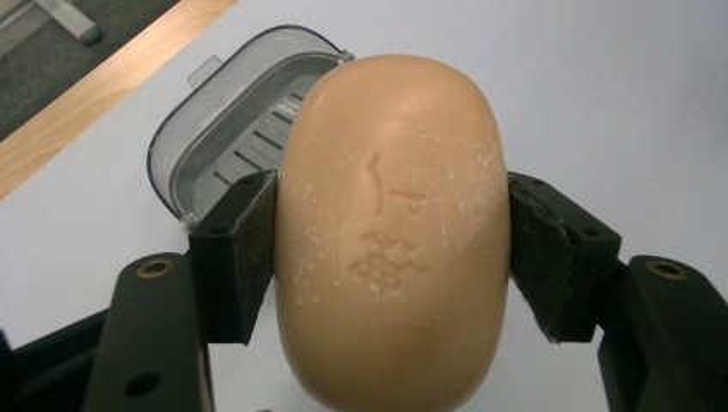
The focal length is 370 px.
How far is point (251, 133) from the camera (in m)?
0.219
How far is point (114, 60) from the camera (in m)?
0.304
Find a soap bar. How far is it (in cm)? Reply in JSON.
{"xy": [392, 227], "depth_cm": 8.1}
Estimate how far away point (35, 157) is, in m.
0.276
